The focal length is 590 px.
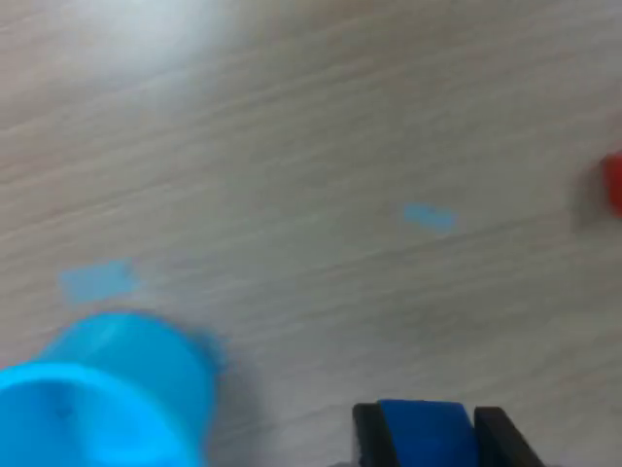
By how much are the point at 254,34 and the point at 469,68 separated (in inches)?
3.62

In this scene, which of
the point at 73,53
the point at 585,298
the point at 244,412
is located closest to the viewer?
the point at 73,53

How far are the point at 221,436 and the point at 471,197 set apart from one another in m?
0.173

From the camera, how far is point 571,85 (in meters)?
0.253

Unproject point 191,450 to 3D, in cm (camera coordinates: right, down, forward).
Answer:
(-4.3, 7.8, 21.7)

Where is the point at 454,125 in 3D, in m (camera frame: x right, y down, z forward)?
(0.063, -0.047, 0.259)

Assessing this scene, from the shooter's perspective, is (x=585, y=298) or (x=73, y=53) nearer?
(x=73, y=53)

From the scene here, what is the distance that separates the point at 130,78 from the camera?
0.845 ft

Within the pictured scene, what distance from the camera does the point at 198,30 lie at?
0.824ft

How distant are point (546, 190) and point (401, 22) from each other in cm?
9.7

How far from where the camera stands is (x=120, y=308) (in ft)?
0.944

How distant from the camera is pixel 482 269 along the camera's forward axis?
277 millimetres

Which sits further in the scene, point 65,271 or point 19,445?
point 65,271

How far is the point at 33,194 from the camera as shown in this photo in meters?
0.273

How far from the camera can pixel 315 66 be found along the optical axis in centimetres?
25.4

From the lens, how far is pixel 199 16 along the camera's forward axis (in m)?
0.250

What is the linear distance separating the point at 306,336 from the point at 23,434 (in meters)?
0.132

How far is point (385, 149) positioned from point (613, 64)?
10.0cm

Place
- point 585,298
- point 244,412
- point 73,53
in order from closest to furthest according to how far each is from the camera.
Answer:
point 73,53, point 585,298, point 244,412

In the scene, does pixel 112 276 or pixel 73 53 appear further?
pixel 112 276

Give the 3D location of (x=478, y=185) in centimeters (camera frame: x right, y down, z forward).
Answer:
(7.5, -2.2, 26.6)

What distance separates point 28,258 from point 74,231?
0.027 m

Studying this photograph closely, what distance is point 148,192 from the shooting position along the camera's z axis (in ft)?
0.890
